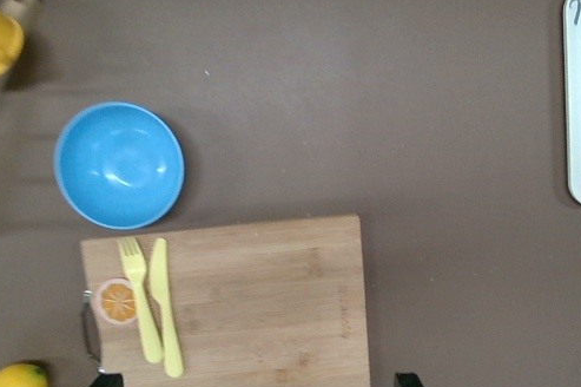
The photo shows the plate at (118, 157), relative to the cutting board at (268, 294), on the left.
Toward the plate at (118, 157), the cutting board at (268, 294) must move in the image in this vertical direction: up.
